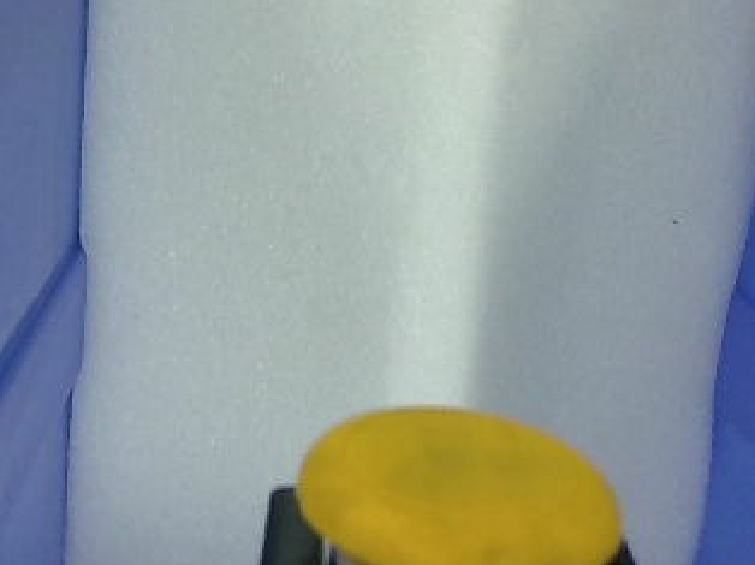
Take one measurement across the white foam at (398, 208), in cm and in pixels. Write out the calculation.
Real size ≈ 17.0 cm
Edge pixels: (85, 176), (738, 244)
Size in the image = √((738 − 85)² + (244 − 176)²) = 657 px
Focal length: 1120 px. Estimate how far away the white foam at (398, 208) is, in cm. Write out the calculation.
Distance = focal length × real size ÷ size in the image = 1120 × 17.0 ÷ 657 = 29.0 cm
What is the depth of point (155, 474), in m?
0.296
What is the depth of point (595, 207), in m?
0.291
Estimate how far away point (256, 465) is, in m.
0.298
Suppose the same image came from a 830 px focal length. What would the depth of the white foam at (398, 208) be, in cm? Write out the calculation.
Distance = focal length × real size ÷ size in the image = 830 × 17.0 ÷ 657 = 21.5 cm
